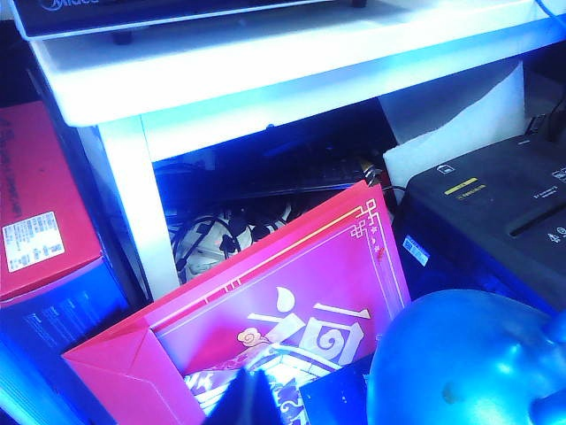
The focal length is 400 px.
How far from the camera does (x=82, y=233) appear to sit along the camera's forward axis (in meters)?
0.399

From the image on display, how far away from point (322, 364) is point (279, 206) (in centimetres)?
30.3

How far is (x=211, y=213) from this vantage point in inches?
29.40

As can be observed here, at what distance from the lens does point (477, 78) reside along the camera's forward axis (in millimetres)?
726

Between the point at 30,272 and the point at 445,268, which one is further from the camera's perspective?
the point at 445,268

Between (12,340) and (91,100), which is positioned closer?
(91,100)

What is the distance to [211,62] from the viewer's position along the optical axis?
14.17 inches

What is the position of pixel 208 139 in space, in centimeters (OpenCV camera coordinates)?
(-8.6, -7.7, 41.8)

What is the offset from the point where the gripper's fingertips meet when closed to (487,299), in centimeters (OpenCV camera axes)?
(16.8, 3.2, 23.0)

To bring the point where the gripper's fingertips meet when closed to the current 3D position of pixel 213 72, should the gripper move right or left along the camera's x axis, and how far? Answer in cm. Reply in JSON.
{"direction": "left", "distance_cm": 6.0}

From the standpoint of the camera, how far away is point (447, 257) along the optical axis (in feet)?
1.913

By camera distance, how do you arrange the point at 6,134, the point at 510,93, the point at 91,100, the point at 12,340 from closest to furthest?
the point at 91,100 → the point at 12,340 → the point at 6,134 → the point at 510,93

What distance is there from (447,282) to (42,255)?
52.0 cm

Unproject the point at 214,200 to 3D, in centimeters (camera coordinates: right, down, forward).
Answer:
(-14.0, -2.4, 73.8)

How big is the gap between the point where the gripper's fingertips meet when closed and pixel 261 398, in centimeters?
1.2

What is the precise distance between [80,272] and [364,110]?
64.9 centimetres

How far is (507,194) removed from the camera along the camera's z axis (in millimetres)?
594

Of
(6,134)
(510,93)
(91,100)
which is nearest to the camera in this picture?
(91,100)

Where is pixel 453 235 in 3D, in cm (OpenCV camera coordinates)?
(22.7, 3.1, 56.2)

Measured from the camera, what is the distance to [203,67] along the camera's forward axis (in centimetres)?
35.7

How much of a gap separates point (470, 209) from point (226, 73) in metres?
0.389

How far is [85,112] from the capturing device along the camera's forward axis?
32.8 centimetres

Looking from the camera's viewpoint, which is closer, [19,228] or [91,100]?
[91,100]

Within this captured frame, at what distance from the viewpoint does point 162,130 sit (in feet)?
1.265

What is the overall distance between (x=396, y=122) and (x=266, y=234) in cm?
35.1

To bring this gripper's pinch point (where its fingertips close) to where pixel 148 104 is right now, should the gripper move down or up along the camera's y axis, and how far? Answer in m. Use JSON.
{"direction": "up", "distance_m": 0.132}

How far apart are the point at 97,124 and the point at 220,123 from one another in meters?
0.119
